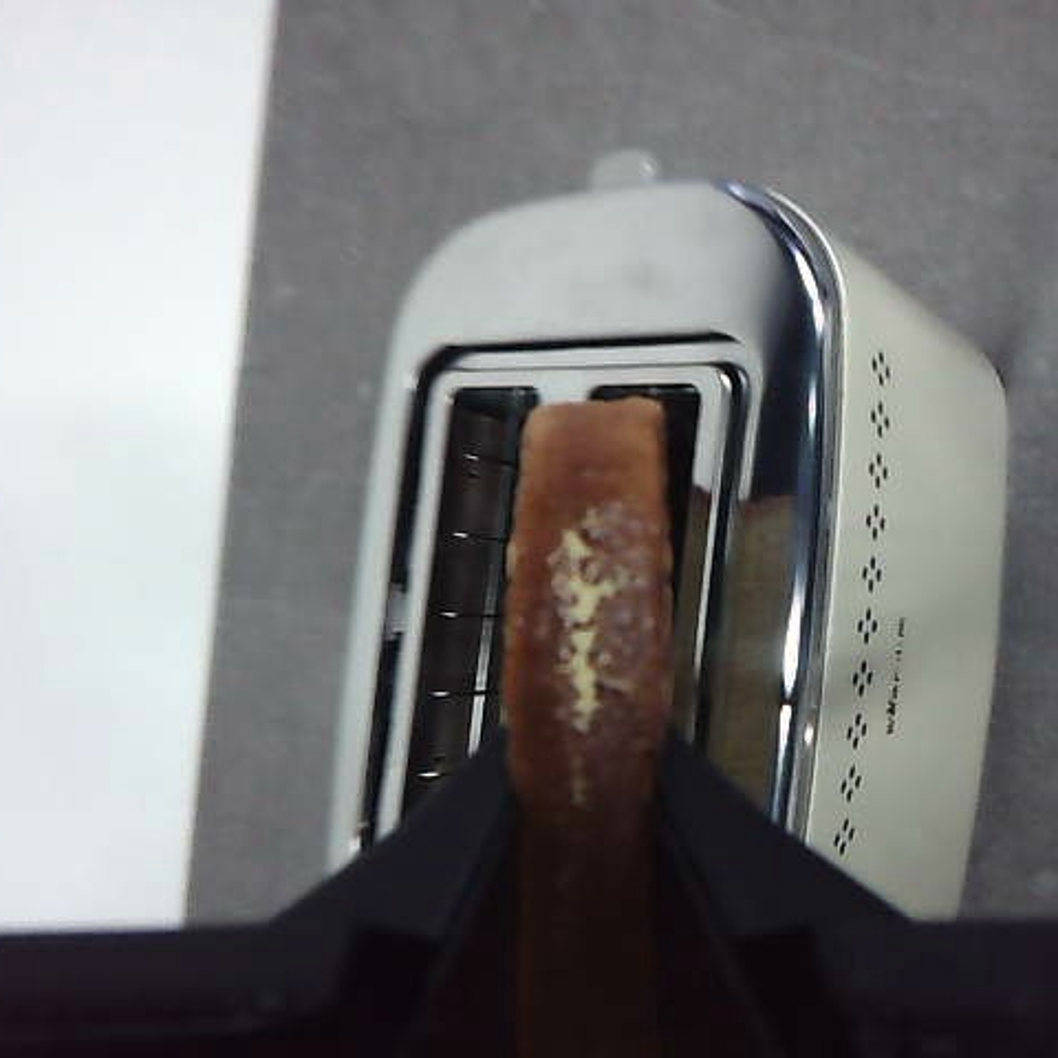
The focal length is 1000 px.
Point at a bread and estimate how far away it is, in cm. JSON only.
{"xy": [585, 682], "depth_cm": 9.9}
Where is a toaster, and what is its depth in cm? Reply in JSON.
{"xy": [836, 419], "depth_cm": 24.1}
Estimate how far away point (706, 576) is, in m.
0.25
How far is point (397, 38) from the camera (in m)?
0.61
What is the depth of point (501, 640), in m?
0.34
